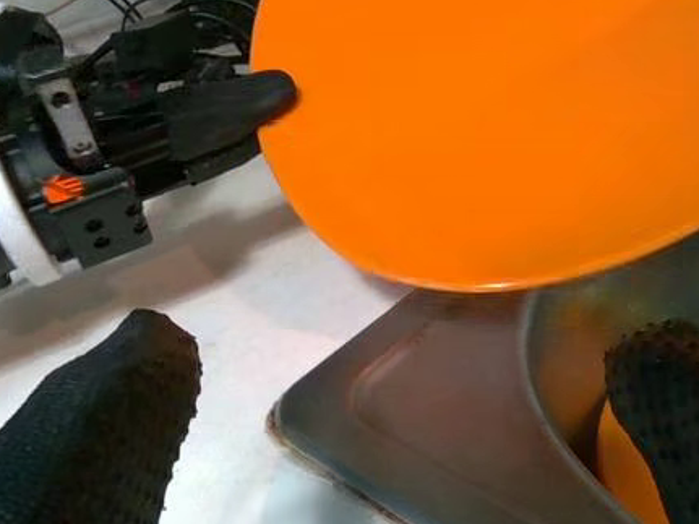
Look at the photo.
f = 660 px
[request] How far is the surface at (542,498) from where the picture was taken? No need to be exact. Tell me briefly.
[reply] It's about 168 mm away.
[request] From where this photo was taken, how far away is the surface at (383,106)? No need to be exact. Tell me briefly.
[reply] Depth: 252 mm.
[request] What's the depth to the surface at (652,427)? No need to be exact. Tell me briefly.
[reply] It's roughly 86 mm from the lens.
